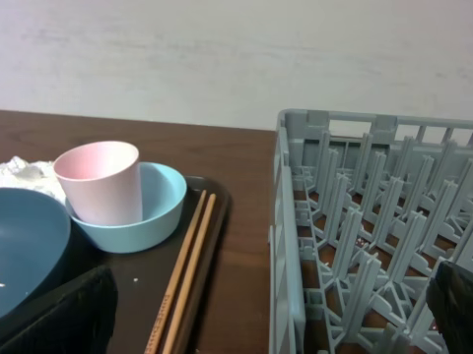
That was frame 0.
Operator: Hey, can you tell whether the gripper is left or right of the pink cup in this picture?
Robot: Right
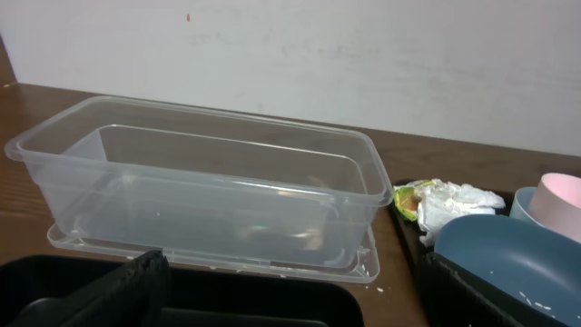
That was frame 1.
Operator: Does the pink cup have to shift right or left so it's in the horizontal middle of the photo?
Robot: Left
